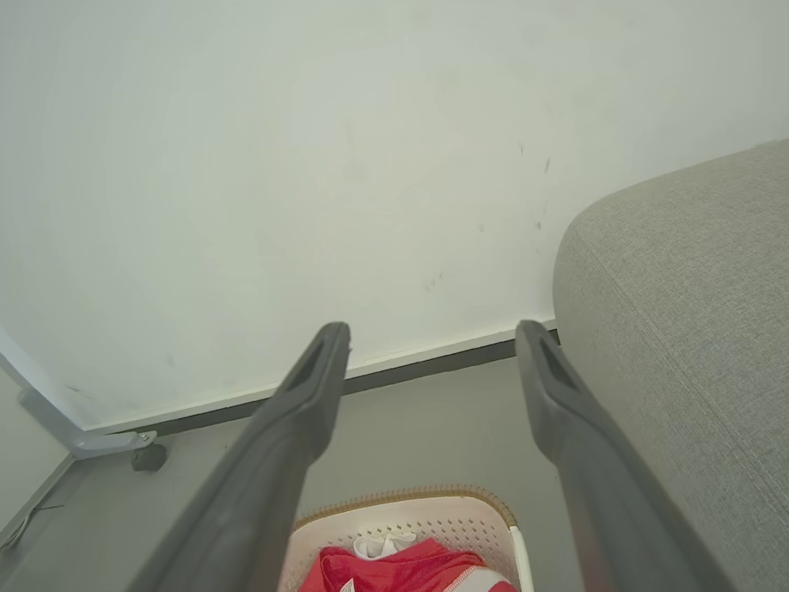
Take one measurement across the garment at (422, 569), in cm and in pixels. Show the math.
True span ≈ 20.9 cm
Opposite edges: (311, 569), (489, 569)
Apparent span = 489 - 311 = 178 px
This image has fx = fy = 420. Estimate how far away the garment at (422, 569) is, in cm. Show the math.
Depth = focal length * true span / apparent span = 420 * 20.9 / 178 = 49.3 cm
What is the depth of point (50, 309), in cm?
81.1
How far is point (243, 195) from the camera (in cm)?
68.1
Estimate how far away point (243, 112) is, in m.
0.606
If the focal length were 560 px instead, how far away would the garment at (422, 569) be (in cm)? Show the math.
Depth = focal length * true span / apparent span = 560 * 20.9 / 178 = 65.8 cm
